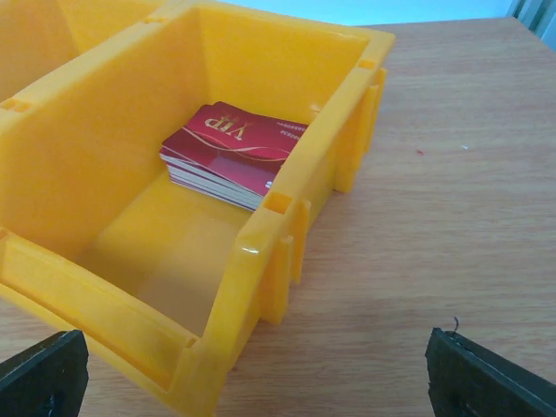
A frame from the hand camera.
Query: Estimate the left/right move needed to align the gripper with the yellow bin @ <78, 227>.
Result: Left: 0.090 m.
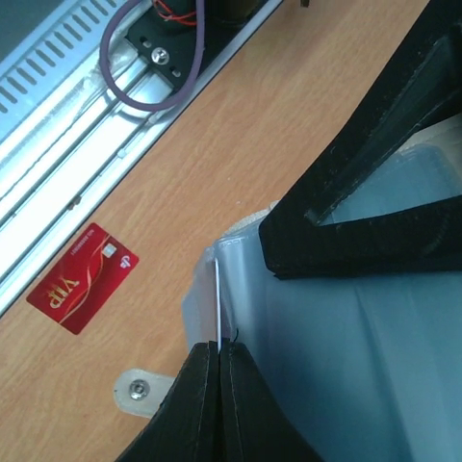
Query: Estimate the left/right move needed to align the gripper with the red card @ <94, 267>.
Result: Left: 0.109 m.
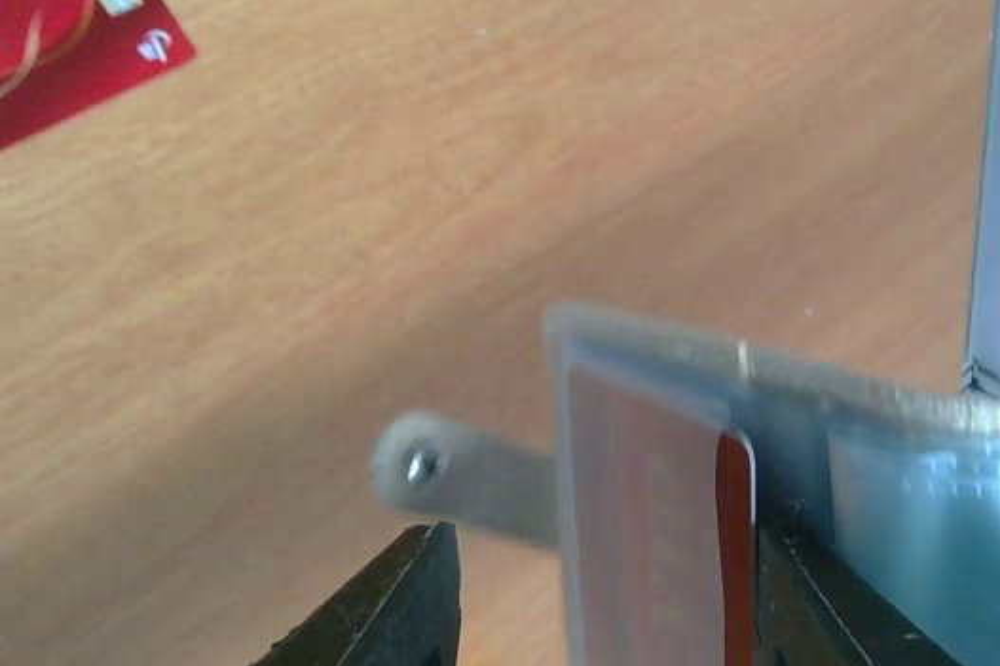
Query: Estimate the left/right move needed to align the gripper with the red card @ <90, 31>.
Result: Left: 0.168 m.
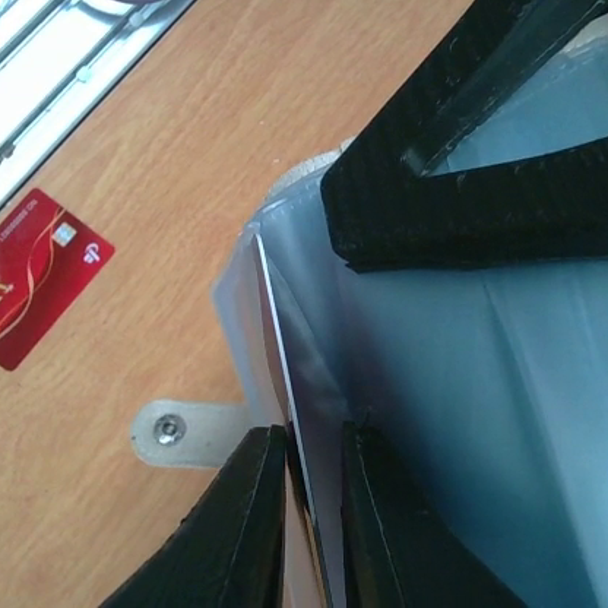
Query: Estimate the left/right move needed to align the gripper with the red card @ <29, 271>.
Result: Left: 0.151 m.
